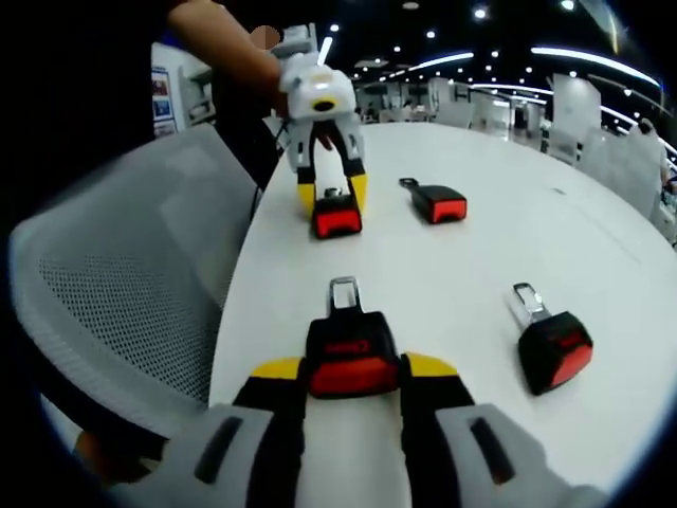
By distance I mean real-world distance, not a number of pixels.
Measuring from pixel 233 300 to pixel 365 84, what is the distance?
6.88 metres

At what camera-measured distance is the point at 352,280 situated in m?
0.18

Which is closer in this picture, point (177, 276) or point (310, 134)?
point (177, 276)

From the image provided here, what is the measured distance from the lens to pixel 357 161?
25.6cm

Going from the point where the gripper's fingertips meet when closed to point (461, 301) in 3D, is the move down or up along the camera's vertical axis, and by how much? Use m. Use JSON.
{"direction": "up", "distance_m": 0.030}

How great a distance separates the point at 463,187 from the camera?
318mm

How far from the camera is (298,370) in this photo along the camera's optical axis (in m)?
0.09

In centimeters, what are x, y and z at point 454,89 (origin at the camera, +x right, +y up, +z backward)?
(298.8, 468.4, -427.5)

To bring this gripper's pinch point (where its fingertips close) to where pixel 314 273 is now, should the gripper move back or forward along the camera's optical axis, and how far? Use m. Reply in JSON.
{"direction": "forward", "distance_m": 0.070}

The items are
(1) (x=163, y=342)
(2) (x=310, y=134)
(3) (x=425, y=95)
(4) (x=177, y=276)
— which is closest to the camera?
(1) (x=163, y=342)

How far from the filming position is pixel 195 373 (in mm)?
131

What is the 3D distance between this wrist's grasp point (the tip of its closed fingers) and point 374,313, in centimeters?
3.2

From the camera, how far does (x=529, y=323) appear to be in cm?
11.8

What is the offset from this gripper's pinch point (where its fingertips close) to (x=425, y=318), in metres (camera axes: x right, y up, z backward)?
(0.051, 0.021, -0.018)

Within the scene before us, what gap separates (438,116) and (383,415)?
6.569 ft

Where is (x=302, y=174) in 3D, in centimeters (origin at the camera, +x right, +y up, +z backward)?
(-5.3, 10.3, -25.3)

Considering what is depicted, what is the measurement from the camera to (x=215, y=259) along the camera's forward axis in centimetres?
23.7

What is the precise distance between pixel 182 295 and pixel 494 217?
36.1cm

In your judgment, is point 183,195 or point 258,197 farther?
point 258,197

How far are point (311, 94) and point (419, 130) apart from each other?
1.07m

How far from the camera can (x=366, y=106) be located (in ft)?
17.26

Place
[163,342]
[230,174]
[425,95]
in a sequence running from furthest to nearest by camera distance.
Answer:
[425,95]
[230,174]
[163,342]

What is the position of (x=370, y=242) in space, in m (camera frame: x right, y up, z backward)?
(0.025, 0.016, -0.223)

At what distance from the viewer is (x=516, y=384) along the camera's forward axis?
3.48 inches

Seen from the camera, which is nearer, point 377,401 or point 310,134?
point 377,401

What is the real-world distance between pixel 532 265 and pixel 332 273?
19.7 centimetres

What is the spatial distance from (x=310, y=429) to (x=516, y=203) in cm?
37.6
